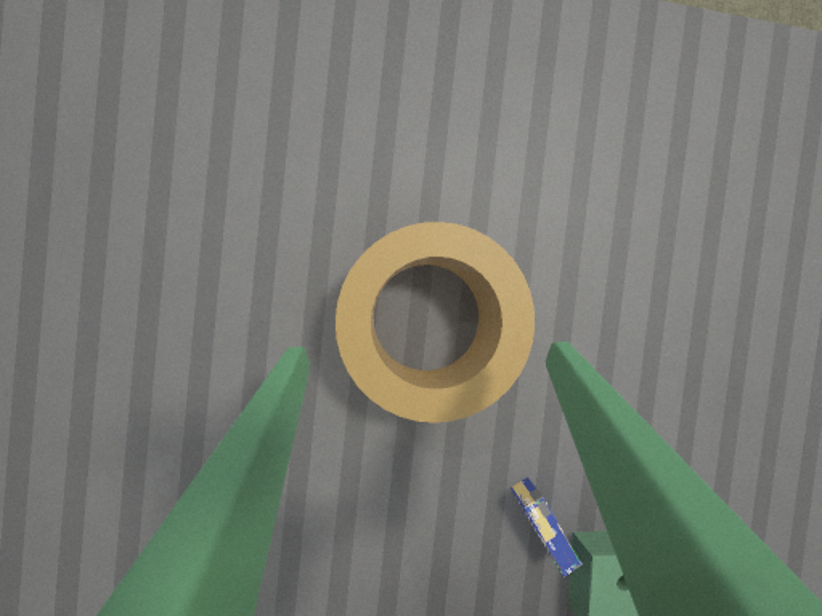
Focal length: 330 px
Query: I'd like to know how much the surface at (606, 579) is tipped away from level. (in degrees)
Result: approximately 0°
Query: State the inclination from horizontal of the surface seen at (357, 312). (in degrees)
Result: approximately 0°
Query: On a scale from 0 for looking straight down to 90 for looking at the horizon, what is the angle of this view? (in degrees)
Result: approximately 5°
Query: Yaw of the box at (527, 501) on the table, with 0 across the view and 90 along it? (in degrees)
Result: approximately 60°
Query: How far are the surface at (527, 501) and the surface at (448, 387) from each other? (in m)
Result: approximately 0.109 metres
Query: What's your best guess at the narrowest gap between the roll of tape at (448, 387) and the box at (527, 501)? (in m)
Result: approximately 0.083 metres
